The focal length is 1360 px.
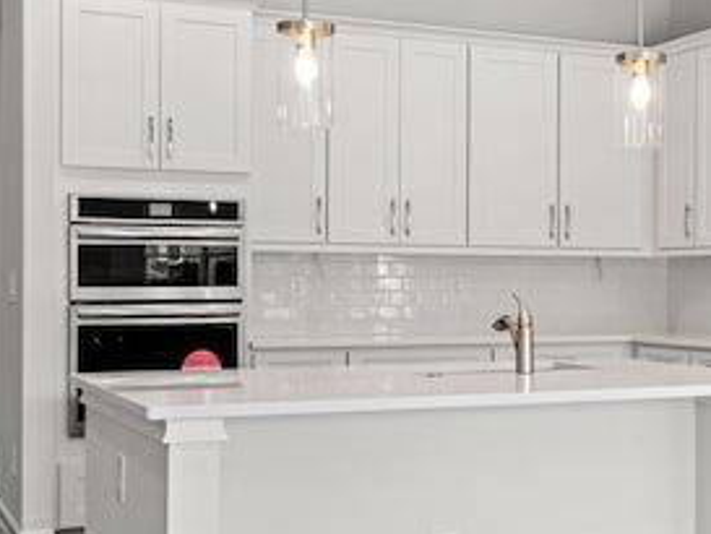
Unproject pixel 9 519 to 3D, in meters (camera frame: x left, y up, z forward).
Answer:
(1.51, -1.11, 6.24)

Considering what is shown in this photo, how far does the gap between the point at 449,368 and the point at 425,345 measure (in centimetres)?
226

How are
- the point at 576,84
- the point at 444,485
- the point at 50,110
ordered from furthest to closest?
1. the point at 576,84
2. the point at 50,110
3. the point at 444,485

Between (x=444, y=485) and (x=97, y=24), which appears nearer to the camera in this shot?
(x=444, y=485)

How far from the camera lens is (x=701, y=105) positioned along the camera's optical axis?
260 inches

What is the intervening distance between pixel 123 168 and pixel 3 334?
1231 mm

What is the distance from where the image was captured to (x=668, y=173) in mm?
6944

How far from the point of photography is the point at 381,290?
23.0 feet

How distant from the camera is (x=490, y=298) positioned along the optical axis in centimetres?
721

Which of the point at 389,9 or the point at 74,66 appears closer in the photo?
the point at 74,66

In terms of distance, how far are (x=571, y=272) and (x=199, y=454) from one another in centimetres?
453

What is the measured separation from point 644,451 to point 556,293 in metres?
3.43

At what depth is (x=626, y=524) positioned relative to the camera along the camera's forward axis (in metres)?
3.91

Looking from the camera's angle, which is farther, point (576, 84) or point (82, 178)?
point (576, 84)

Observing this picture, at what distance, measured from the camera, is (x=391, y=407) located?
124 inches

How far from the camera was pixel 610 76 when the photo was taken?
23.4ft

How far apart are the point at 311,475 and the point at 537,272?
12.8ft

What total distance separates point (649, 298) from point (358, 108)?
6.93 feet

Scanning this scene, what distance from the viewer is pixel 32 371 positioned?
5775mm

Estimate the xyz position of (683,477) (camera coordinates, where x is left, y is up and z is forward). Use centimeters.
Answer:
(-98, -63, 397)

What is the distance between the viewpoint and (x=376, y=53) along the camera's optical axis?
6628mm

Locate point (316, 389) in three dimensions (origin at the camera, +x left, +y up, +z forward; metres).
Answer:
(0.09, -0.30, 3.42)

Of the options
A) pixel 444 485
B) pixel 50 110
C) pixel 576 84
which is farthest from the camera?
pixel 576 84
